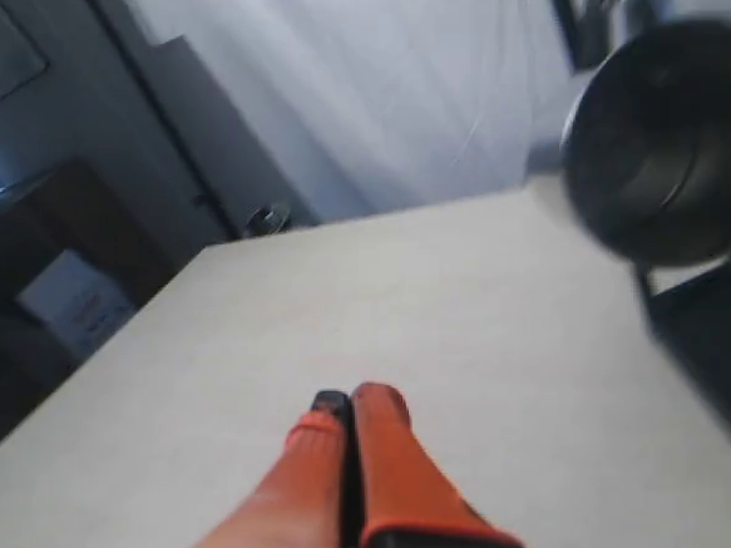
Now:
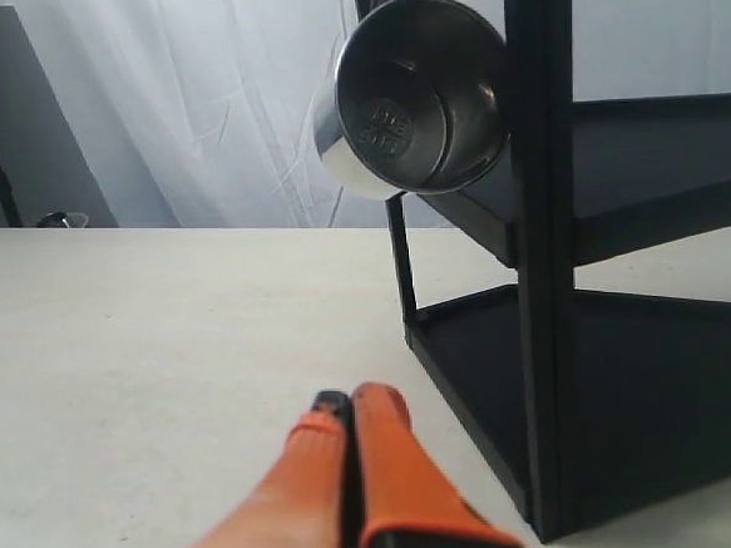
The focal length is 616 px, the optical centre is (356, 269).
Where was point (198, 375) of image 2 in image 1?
[434, 385]
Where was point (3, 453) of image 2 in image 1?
hidden
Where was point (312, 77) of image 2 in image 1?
[481, 31]
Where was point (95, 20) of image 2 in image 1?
[259, 32]
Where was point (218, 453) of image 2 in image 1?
[475, 475]
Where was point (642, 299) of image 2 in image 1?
out of view
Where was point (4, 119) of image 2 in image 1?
[203, 140]
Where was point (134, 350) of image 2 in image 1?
[368, 359]
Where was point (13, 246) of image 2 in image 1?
[238, 254]
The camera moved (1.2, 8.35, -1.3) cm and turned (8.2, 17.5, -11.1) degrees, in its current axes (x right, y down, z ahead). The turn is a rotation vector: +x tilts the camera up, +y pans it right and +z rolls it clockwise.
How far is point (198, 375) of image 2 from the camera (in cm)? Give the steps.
In image 1: (434, 385)
Lens distortion: small
Corrected for the turn = (434, 385) rotated by (-8.2, -17.5, 11.1) degrees = (210, 477)
Parallax in y = 477 − 375 = 102 px
Pixels from centre = 477 − 269 = 208 px
Depth = (focal length × move down − pixels from centre × move ahead) ÷ parallax = (616 × 8.35 − 208 × (-1.3)) ÷ 102 = (5143.6 − (-270.4)) ÷ 102 = 5414 ÷ 102 = 53.1 cm
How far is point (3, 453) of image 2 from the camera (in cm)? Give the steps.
In image 1: hidden, so can't triangulate
Depth by eye ≈ 48.5 cm
